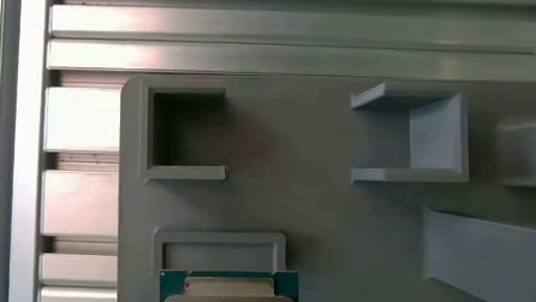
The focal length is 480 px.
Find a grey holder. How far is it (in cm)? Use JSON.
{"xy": [416, 120], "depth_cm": 21.5}
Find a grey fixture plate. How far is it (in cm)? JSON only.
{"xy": [289, 138], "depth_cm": 22.2}
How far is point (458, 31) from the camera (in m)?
0.231
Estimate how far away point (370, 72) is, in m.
0.230
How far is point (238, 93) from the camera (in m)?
0.223
